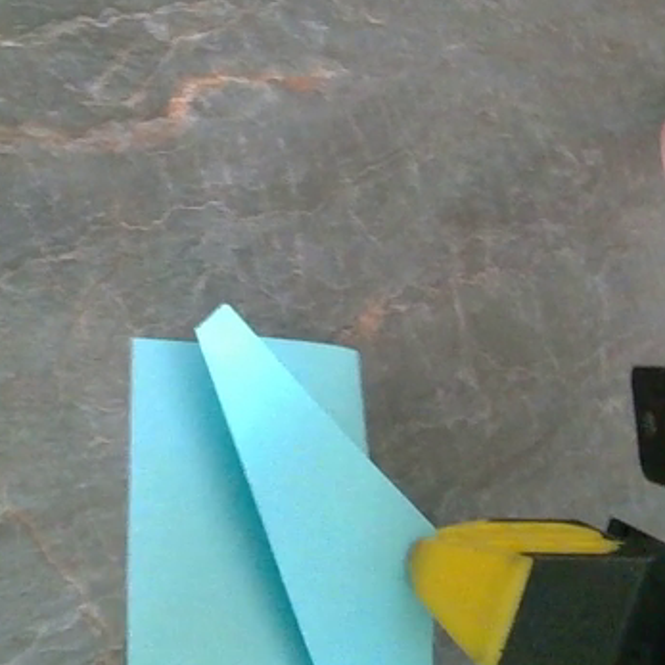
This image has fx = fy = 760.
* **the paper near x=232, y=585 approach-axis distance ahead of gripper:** 9.5 cm
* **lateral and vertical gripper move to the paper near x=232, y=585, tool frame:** 2.8 cm left / 12.5 cm down
